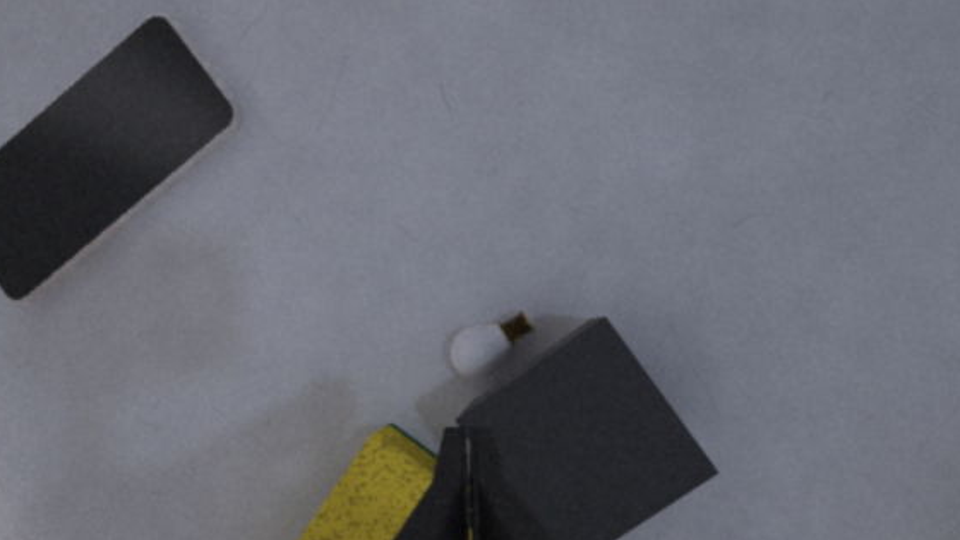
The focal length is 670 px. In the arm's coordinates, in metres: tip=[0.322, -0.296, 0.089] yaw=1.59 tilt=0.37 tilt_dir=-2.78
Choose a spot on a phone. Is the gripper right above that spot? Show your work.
Phone: pixel (93, 160)
Going straight down, the gripper lands at: (497, 408)
Gap right in the image ≈ -0.197 m
Gap up in the image ≈ 0.109 m
Image right, in the arm's axes = (cos(yaw), sin(yaw)) = (cos(1.59), sin(1.59)) = (-0.019, 1.000)
Image up, in the arm's axes = (-sin(yaw), cos(yaw)) = (-1.000, -0.019)
Move = gap right * image right + gap up * image up = -0.197 * (-0.019, 1.000) + 0.109 * (-1.000, -0.019) = (-0.105, -0.199) m
New position = tip + move = (0.322, -0.296) + (-0.105, -0.199) = (0.217, -0.495) m
Distance to move = sqrt((-0.105)^2 + (-0.199)^2) = 0.225 m
Lined up (within 0.02 m)? 0.225 >= 0.02, so no
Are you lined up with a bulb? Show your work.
Bulb: pixel (487, 345)
Going straight down, the gripper lands at: (497, 408)
Gap right in the image ≈ -0.007 m
Gap up in the image ≈ 0.021 m
Image right, in the arm's axes = (cos(yaw), sin(yaw)) = (cos(1.59), sin(1.59)) = (-0.019, 1.000)
Image up, in the arm's axes = (-sin(yaw), cos(yaw)) = (-1.000, -0.019)
Move = gap right * image right + gap up * image up = -0.007 * (-0.019, 1.000) + 0.021 * (-1.000, -0.019) = (-0.021, -0.007) m
New position = tip + move = (0.322, -0.296) + (-0.021, -0.007) = (0.301, -0.303) m
Distance to move = sqrt((-0.021)^2 + (-0.007)^2) = 0.022 m
Lined up (within 0.02 m)? 0.022 >= 0.02, so no
